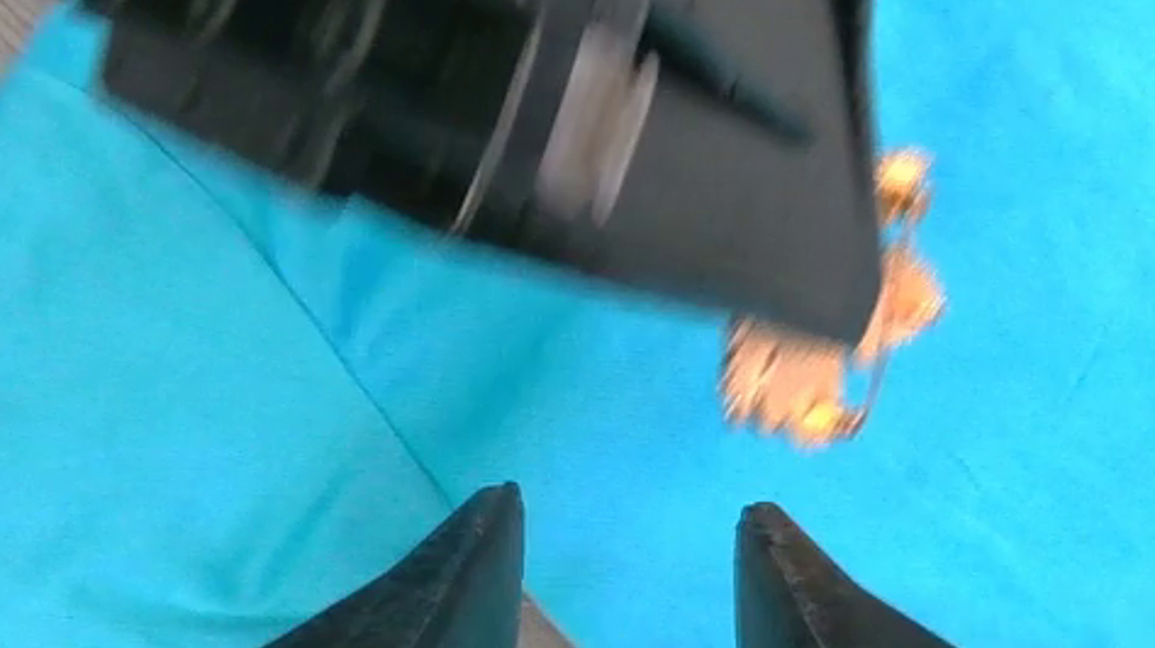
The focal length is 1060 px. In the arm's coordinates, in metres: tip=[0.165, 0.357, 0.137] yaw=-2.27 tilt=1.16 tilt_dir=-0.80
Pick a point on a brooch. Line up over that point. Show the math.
Brooch: pixel (785, 378)
Going straight down, the gripper lands at: (524, 600)
Error right in the picture ≈ 0.021 m
Error up in the picture ≈ 0.020 m
Picture right, in the arm's axes = (cos(yaw), sin(yaw)) = (cos(-2.27), sin(-2.27)) = (-0.644, -0.765)
Picture up, in the arm's axes = (-sin(yaw), cos(yaw)) = (0.765, -0.644)
Move = error right · picture right + error up · picture up = 0.021 · (-0.644, -0.765) + 0.020 · (0.765, -0.644) = (0.002, -0.029) m
Goal = tip + move = (0.165, 0.357) + (0.002, -0.029) = (0.167, 0.328) m
Length of the move = √(0.002² + (-0.029)²) = 0.029 m
Lined up already (within 0.02 m)? 0.029 ≥ 0.02, so no
